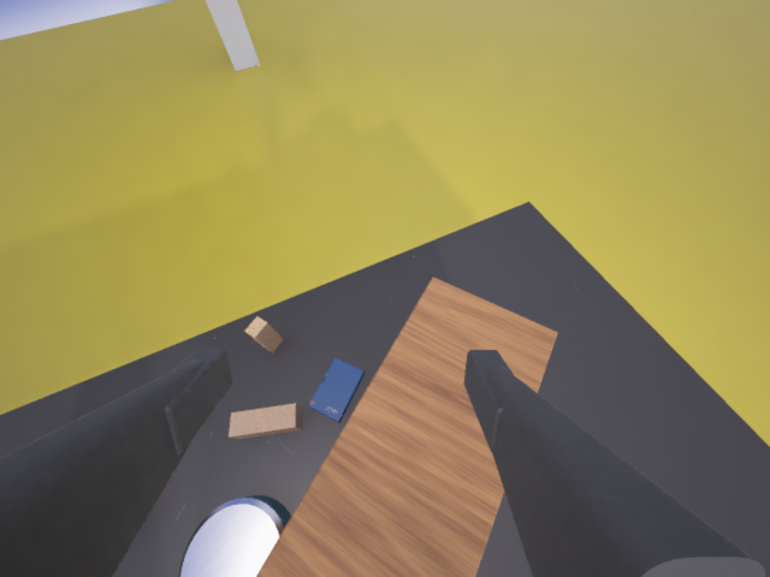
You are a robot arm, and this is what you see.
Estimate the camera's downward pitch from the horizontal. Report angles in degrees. 60°
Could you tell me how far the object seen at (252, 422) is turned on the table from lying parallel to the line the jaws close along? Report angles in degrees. 8°
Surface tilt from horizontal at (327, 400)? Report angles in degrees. 0°
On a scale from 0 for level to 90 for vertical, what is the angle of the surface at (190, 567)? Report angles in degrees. 0°
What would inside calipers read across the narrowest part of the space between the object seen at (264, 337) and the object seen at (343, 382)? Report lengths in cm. 6.9 cm
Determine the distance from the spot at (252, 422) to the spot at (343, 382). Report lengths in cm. 9.4 cm
